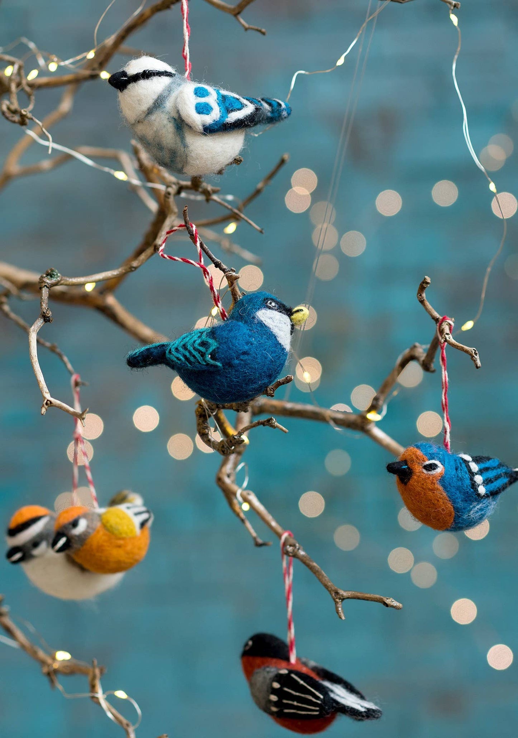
The camera sees the red and white twine loop at x=444, y=381 at a depth of 602 mm.
The felt bird ornament at x=188, y=116 has a depth from the camera of 568 mm.
Going straight from the red and black bullfinch ornament at x=298, y=688 to the spot at pixel x=431, y=475 covers 158 mm.
The direct distance between the felt bird ornament at x=188, y=116 and the red and white twine loop at x=444, y=381 works out to 202 mm.
The spot at pixel x=263, y=314 has a depth from the camera of 563 mm.
